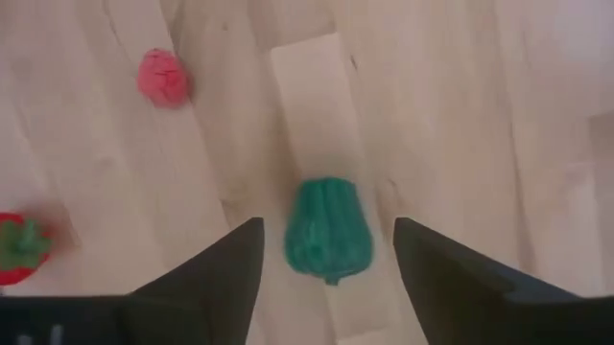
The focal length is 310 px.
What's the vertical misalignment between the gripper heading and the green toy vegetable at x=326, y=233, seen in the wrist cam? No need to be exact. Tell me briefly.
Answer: Target offset 1 inch down.
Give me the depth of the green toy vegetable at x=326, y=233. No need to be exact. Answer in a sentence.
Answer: I'd say 6 inches.
